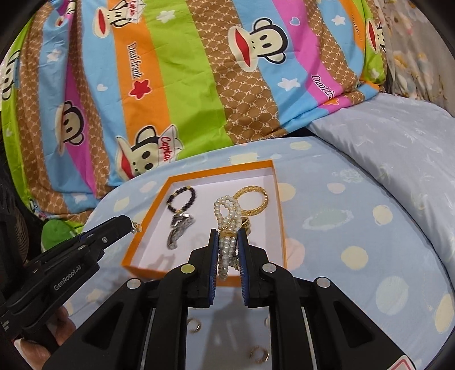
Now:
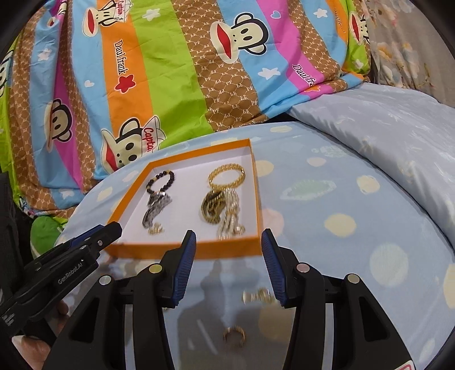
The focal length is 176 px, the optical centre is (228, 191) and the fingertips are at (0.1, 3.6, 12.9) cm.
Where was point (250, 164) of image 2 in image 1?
[272, 186]
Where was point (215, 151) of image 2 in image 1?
[237, 171]
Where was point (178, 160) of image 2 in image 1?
[199, 176]
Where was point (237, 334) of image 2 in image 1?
[260, 352]
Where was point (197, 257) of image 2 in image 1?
[220, 284]
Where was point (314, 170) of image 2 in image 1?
[334, 198]
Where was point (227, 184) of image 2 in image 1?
[252, 210]
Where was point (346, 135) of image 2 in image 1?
[364, 160]
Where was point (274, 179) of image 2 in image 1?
[296, 205]
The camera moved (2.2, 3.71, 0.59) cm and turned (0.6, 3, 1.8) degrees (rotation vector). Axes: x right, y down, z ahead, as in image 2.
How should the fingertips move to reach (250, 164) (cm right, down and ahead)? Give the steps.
Same point in image 1: (272, 186)
Lens distortion: small
Corrected for the turn = (272, 186) rotated by (-0.6, -3, -1.8) degrees = (262, 187)
Disparity in y = 187 - 164 = 23 px
Pixels from centre = 187 - 191 = -4 px
Depth = (focal length * move down - pixels from centre * move ahead) / disparity = (176 * 3.71 - (-4) * 0.59) / 23 = (652.96 - (-2.36)) / 23 = 655.32 / 23 = 28.5 cm
Right of the camera = (x - centre x) * depth / focal length = (250 - 228) * 28.5 / 176 = 3.6 cm
Down from the camera = (y - centre y) * depth / focal length = (164 - 191) * 28.5 / 176 = -4.4 cm
Offset = (right, down, depth) - fingertips = (3.6, -4.4, 28.5) - (0.1, 3.6, 12.9) = (3.5, -8.0, 15.6) cm
Would closing now pinch that exact spot? no
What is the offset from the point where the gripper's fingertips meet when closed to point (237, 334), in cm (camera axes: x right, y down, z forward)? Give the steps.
Same point in image 1: (260, 352)
Lens distortion: too large to triangulate
Depth: about 10.2 cm
Right of the camera: about 0.6 cm
Down from the camera: about 10.9 cm
Offset = (right, down, depth) - fingertips = (0.6, 10.9, 10.2) - (0.1, 3.6, 12.9) = (0.5, 7.3, -2.7) cm
Would closing now pinch that exact spot? no
